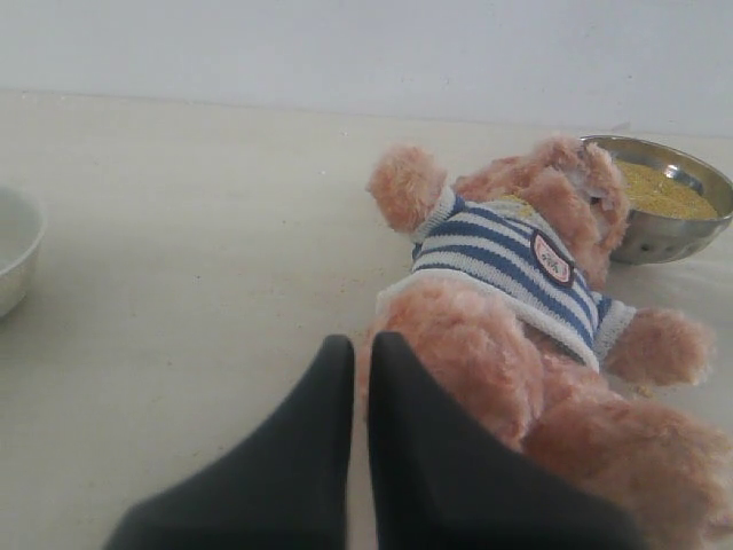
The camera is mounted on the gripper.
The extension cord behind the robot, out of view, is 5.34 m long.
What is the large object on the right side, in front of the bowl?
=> A pink teddy bear
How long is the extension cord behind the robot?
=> 5.34 m
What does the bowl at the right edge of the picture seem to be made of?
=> Shiny metal
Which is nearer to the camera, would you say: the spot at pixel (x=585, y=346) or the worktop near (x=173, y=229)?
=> The spot at pixel (x=585, y=346)
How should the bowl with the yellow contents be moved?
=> Hold it steady and keep it level so nothing spills out.
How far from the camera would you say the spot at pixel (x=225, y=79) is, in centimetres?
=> 65.3 cm
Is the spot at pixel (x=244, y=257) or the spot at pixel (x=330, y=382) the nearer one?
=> The spot at pixel (x=330, y=382)
